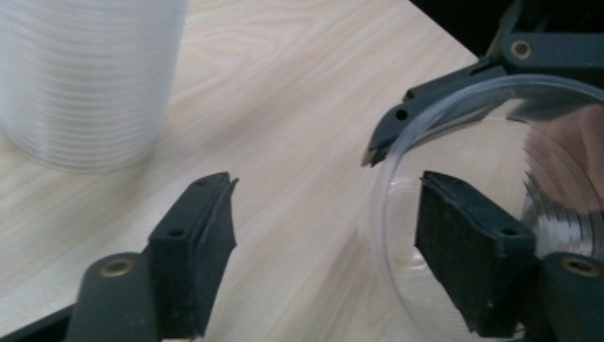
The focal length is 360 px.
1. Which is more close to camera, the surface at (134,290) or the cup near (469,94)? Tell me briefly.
The surface at (134,290) is the nearer one.
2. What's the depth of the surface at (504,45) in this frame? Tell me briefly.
I'd say 0.097 m.
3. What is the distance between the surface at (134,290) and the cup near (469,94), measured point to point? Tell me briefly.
It comes to 0.086 m.
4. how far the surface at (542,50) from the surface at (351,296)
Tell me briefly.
That's roughly 0.135 m.
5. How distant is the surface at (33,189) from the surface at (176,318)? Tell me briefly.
Roughly 0.114 m.
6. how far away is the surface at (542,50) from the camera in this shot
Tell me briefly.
Estimated at 0.095 m.
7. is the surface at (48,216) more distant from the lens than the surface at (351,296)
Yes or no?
no
